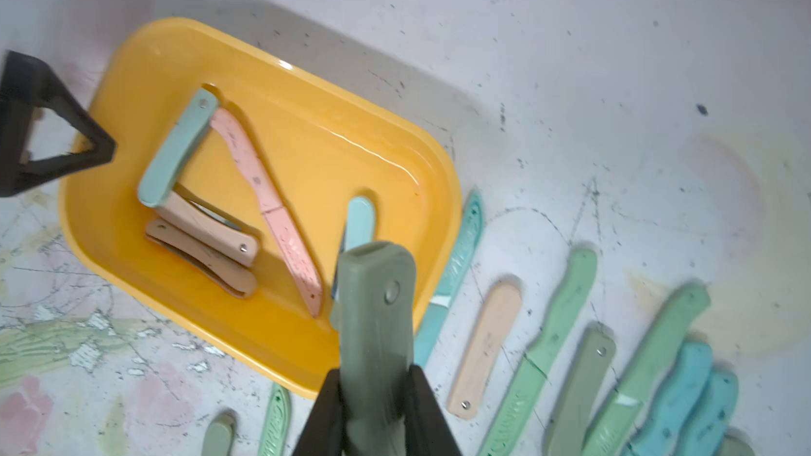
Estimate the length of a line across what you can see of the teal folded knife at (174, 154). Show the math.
True span ≈ 9.6 cm
Opposite edges: (144, 204), (211, 94)
Span in the image = √((211 - 144)² + (204 - 94)²) = 129 px
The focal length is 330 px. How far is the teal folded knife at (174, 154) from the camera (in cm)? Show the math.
Distance from the camera = focal length · true span / span in the image = 330 · 9.6 / 129 = 24.6 cm
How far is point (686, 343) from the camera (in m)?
0.225
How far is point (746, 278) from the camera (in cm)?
22.9
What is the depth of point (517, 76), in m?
0.249
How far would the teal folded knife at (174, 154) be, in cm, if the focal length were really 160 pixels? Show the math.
Distance from the camera = focal length · true span / span in the image = 160 · 9.6 / 129 = 11.9 cm
